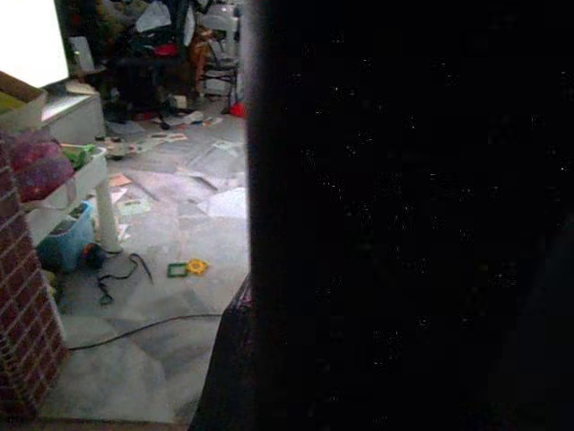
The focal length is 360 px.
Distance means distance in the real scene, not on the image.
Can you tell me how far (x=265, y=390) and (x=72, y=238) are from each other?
4.487ft

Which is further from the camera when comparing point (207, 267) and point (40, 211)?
point (207, 267)

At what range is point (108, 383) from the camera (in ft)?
3.078

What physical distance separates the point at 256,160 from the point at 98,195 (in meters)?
1.321

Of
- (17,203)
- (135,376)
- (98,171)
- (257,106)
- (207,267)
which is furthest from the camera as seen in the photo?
(207,267)

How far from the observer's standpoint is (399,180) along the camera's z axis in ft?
0.180

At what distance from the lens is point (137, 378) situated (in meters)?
0.959

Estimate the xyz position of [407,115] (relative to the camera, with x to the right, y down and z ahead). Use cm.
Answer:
(1.8, -1.4, 5.4)

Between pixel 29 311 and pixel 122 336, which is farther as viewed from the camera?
pixel 122 336

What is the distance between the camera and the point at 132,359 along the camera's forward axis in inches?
39.50

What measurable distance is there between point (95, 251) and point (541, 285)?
140.4 cm

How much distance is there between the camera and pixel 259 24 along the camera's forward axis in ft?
0.171

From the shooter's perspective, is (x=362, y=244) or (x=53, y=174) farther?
(x=53, y=174)

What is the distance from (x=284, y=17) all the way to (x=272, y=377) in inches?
2.15

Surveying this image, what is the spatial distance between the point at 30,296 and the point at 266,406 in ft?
3.062

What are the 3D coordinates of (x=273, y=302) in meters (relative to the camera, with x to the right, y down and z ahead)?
(-0.002, 0.014, 0.057)

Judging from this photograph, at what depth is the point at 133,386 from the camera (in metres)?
0.939

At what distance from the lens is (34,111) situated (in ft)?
3.470

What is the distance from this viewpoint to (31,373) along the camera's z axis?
2.706 feet

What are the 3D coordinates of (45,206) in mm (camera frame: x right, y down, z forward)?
(-589, -18, 891)

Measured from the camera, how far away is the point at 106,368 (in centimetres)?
97.4

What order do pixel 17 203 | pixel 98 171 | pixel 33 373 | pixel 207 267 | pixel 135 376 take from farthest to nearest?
pixel 207 267 > pixel 98 171 > pixel 135 376 > pixel 33 373 > pixel 17 203

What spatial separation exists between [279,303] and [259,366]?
0.038 ft
